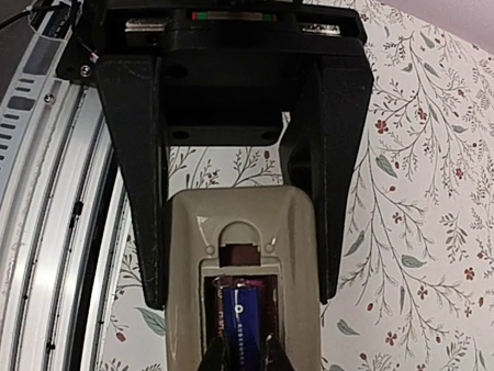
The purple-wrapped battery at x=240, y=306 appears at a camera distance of 9.8 cm.
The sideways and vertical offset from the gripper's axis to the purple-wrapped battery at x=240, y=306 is 0.1 cm left and 0.9 cm up.
